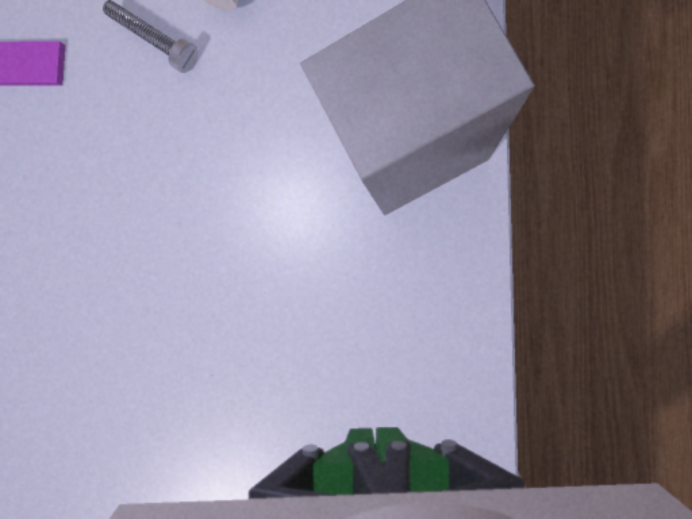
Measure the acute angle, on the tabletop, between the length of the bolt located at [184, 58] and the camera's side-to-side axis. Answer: roughly 34°
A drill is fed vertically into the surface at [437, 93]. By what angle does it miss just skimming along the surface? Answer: roughly 90°
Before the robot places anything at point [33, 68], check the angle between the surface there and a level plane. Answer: roughly 0°
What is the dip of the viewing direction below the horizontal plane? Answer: roughly 81°
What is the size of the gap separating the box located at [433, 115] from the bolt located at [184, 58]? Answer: roughly 131 millimeters
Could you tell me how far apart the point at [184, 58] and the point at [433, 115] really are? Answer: roughly 231 millimeters
